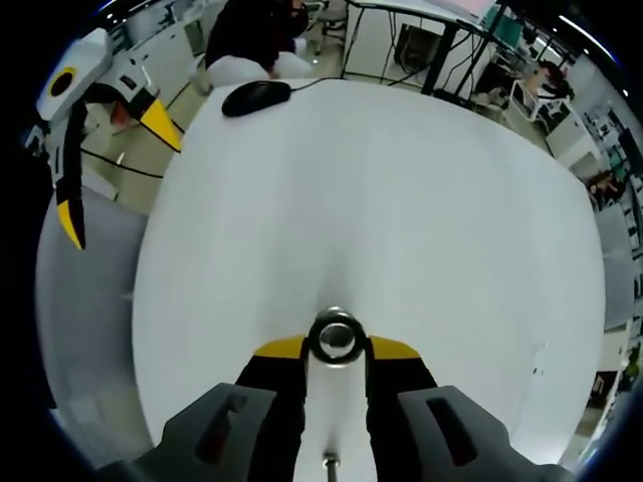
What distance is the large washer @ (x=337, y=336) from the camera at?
124 mm
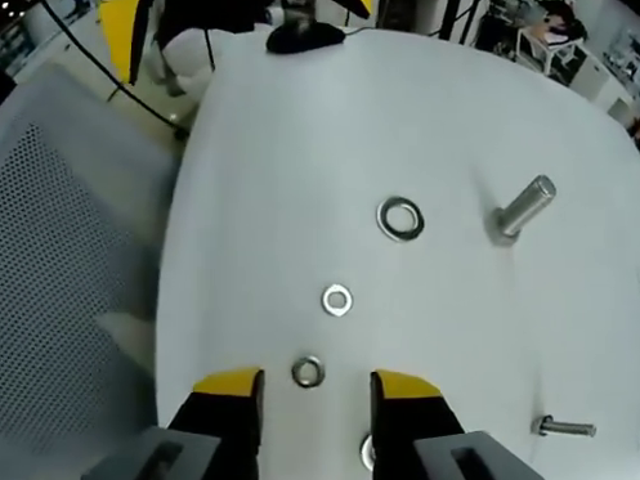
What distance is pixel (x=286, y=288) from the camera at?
164 mm
